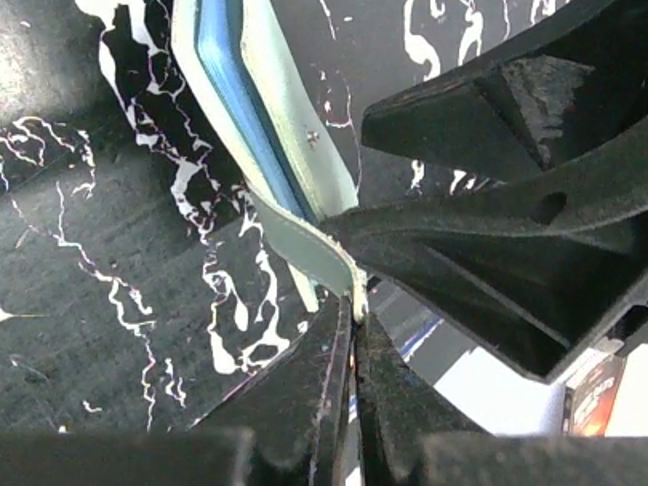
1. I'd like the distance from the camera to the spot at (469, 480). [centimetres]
approx. 3.2 centimetres
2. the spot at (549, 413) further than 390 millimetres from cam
yes
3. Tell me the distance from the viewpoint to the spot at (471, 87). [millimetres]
approx. 189 millimetres
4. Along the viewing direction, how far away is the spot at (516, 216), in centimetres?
approx. 13.7 centimetres
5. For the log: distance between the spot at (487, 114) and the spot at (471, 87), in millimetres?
approx. 11 millimetres
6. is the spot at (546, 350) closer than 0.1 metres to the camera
no
